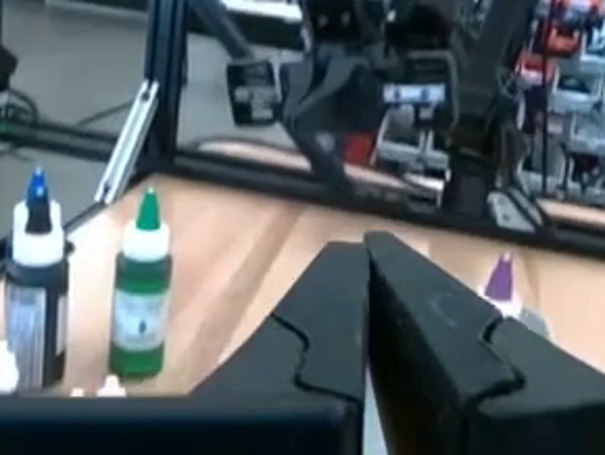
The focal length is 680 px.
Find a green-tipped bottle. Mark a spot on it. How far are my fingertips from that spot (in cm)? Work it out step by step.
Where the fingertips would meet: at (363, 255), depth ≈ 10.9 cm
Green-tipped bottle: at (138, 328), depth ≈ 41.4 cm
Ahead = object depth − fingertip depth = 41.4 − 10.9 = 30.5 cm
Right of the fingertips ≈ -10.8 cm
Down from the fingertips ≈ 9.7 cm
Straight-line distance = √(ahead² + right² + down²) = √(30.5² + (-10.8)² + 9.7²) = 33.8 cm
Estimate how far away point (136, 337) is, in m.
0.415
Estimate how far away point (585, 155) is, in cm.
222.2
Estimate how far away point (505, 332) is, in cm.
7.0
